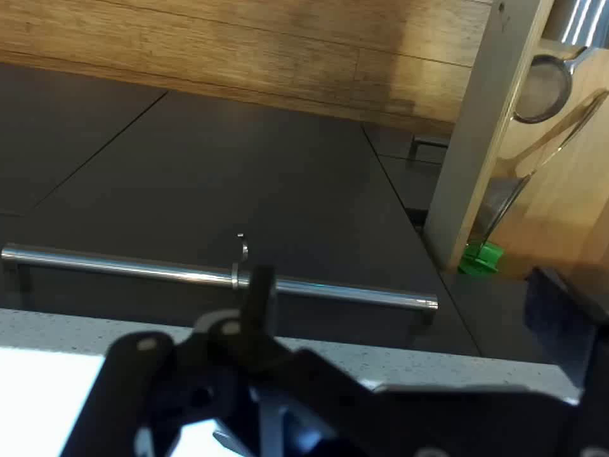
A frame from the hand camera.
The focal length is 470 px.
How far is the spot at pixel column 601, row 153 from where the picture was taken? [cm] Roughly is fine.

57 centimetres

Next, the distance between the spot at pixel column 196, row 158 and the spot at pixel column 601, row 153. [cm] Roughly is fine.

53 centimetres

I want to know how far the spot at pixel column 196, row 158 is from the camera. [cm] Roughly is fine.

67 centimetres

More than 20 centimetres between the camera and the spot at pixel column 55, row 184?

yes

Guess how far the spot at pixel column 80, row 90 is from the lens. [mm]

913 millimetres

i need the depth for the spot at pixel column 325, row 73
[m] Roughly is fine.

1.09 metres

